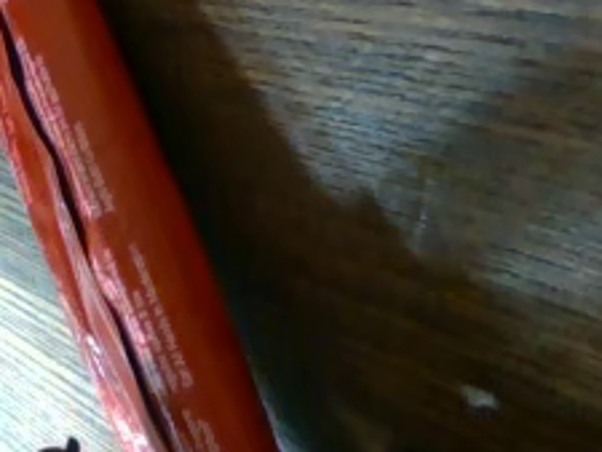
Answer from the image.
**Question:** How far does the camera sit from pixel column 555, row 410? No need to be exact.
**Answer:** It's roughly 0.08 metres from the lens.

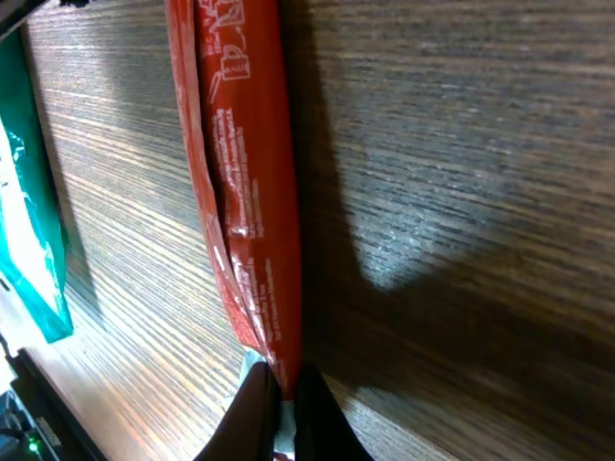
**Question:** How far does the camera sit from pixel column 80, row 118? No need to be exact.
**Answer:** It's roughly 0.14 metres from the lens.

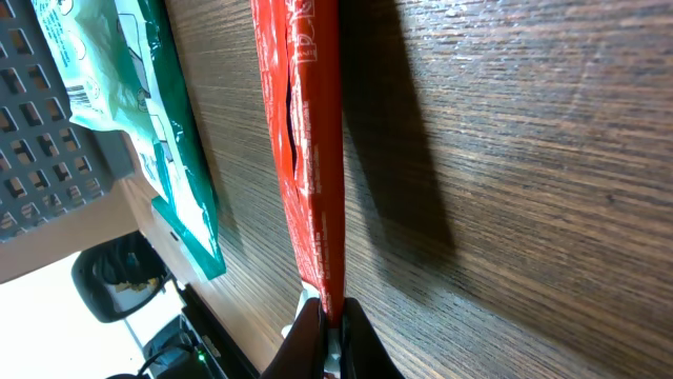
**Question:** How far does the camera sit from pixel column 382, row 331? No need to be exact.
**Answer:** It's roughly 0.13 metres from the lens.

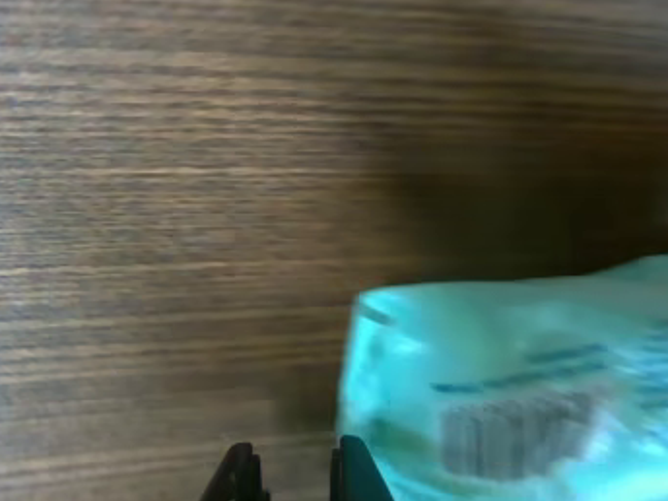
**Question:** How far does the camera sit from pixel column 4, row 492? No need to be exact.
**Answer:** It's roughly 0.10 metres from the lens.

